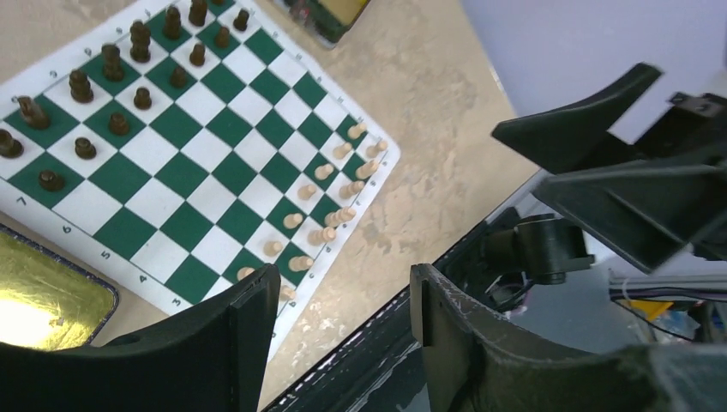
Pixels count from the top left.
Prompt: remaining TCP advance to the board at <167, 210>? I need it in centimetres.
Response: 15.7 centimetres

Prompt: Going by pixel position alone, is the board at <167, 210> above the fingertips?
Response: yes

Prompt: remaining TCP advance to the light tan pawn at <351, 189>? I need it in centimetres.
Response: 23.1 centimetres

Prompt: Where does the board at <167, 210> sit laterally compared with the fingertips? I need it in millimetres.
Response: 187 millimetres left

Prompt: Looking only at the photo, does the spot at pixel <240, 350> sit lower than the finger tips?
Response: yes

